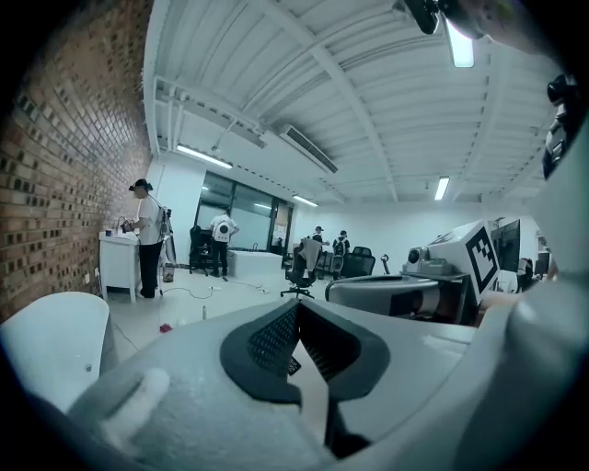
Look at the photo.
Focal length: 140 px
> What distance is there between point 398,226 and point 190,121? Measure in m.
about 5.56 m
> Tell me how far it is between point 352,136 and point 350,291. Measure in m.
about 2.61 m
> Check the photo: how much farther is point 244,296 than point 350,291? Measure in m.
about 2.14 m
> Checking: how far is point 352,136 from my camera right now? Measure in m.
about 1.95 m
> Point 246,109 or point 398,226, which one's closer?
point 246,109
